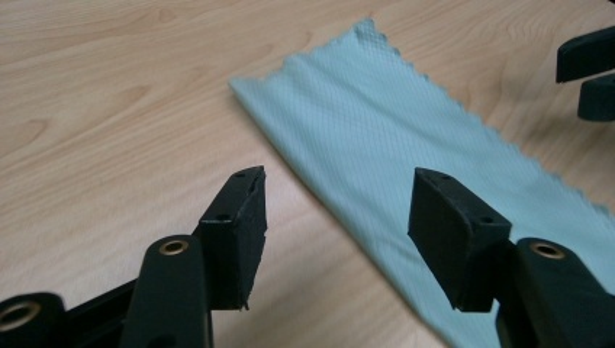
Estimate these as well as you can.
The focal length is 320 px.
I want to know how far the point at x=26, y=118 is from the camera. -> 154mm
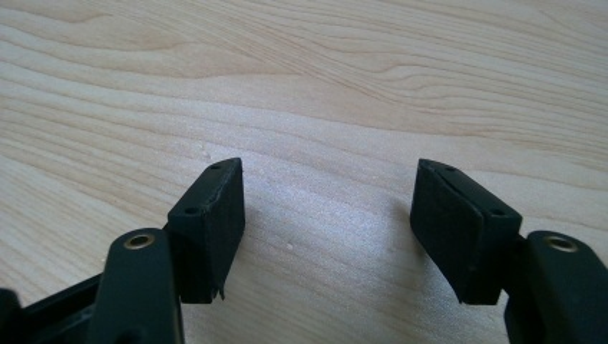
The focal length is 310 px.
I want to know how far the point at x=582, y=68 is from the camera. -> 144mm
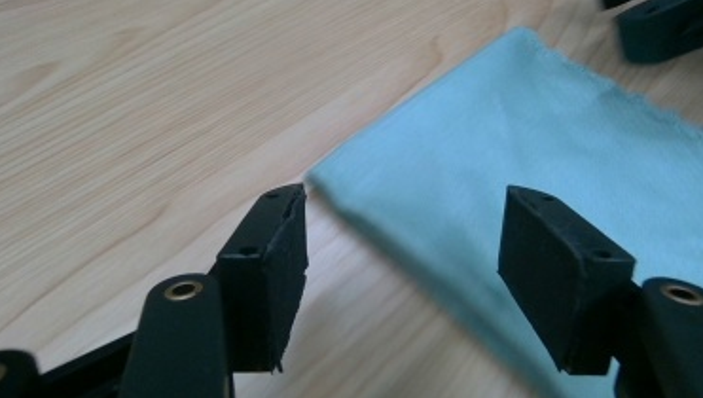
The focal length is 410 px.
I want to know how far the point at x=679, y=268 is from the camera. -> 125mm
